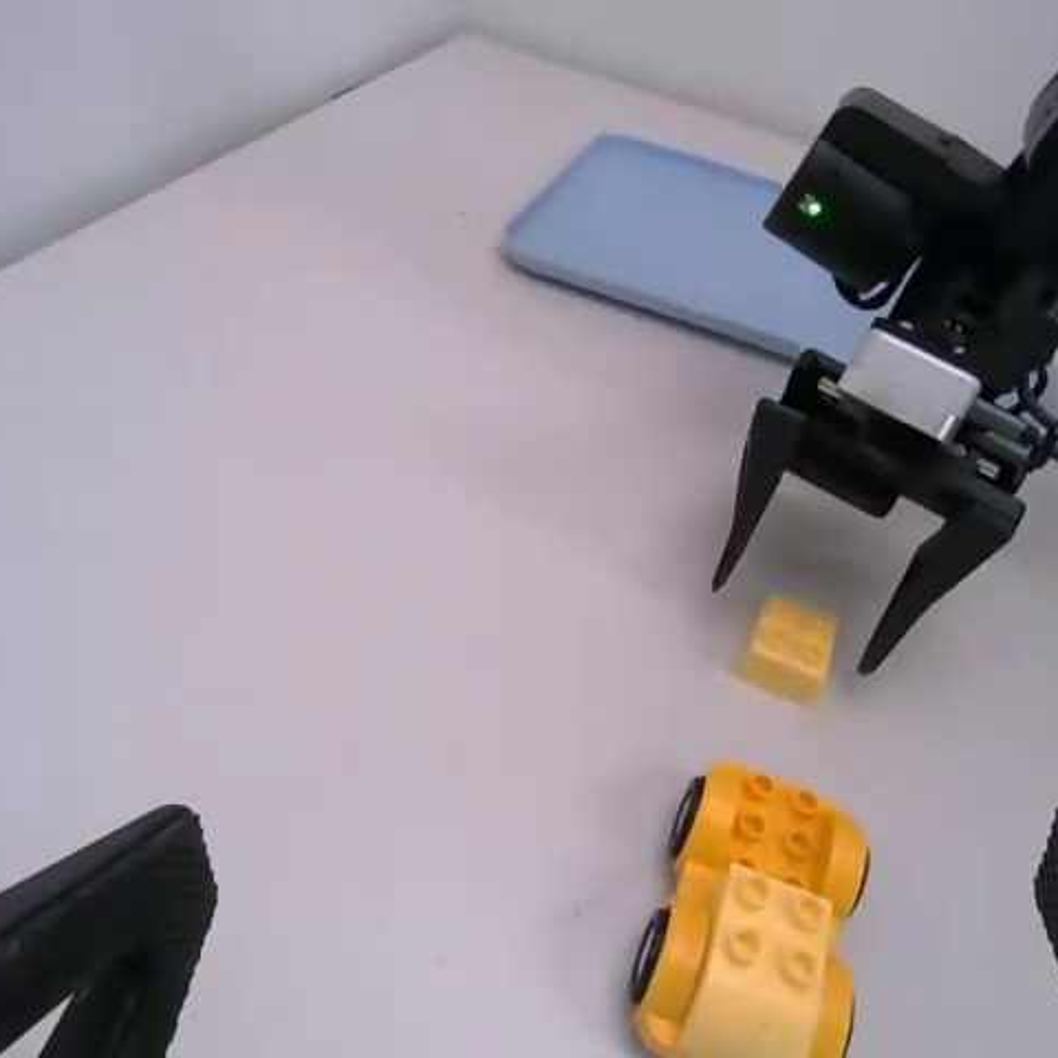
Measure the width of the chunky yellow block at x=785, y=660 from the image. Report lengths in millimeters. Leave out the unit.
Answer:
31
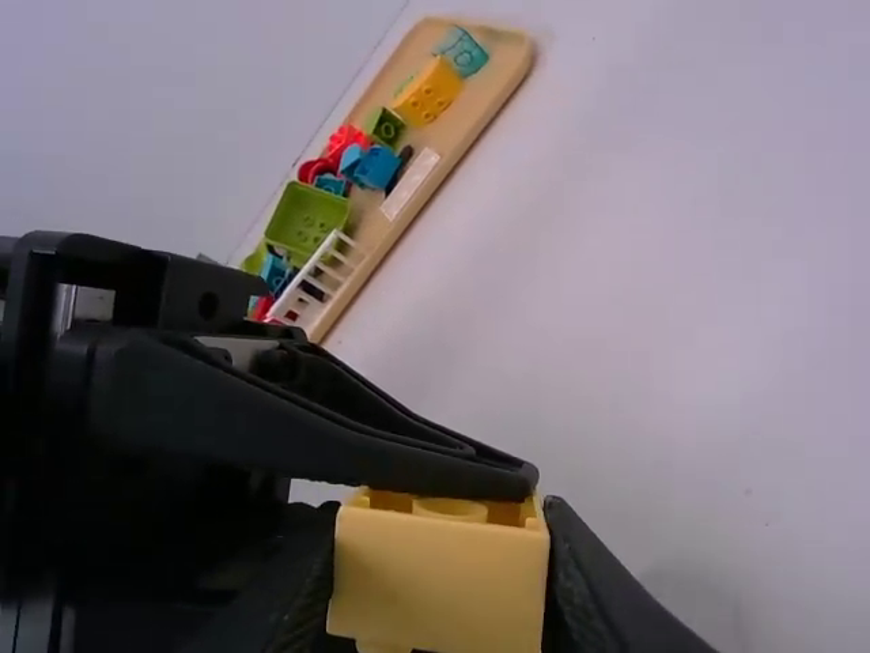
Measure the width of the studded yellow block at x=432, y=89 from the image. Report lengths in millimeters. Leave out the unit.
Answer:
37
